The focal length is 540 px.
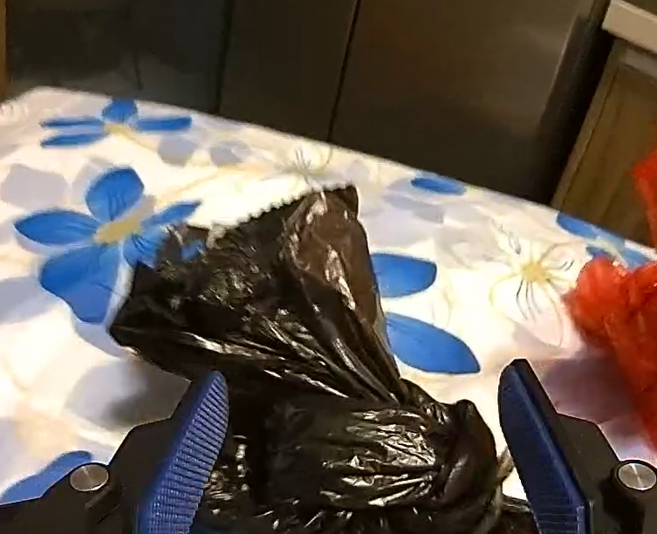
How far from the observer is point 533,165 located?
2.447 ft

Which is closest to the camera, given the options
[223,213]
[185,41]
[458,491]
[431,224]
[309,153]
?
[458,491]

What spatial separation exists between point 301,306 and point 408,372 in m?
0.084

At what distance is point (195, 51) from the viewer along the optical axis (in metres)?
1.119

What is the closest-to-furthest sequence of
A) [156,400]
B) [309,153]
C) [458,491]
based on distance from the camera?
[458,491] → [156,400] → [309,153]

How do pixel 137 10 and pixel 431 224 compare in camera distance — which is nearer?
pixel 431 224

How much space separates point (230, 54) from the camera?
107.3cm

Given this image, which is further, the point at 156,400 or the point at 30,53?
the point at 30,53

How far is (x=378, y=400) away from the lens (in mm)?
128

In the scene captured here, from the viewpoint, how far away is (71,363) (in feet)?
0.550

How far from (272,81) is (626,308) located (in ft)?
3.041

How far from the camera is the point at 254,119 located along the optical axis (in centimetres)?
108.6

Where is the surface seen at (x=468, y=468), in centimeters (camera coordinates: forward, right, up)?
(12.0, 3.3, -4.9)

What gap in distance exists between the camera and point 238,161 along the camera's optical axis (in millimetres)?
313

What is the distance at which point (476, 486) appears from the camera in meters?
0.121

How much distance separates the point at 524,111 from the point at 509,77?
0.174 ft

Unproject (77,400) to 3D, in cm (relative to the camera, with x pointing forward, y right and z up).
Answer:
(15.7, -8.3, -4.4)

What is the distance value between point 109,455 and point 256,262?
0.076 meters

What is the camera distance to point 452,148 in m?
0.792

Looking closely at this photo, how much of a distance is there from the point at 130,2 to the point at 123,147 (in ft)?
2.723

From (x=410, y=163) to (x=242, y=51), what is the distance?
0.466m

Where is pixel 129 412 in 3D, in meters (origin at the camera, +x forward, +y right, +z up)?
(0.160, -0.065, -0.047)

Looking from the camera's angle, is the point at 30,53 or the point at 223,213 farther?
the point at 30,53
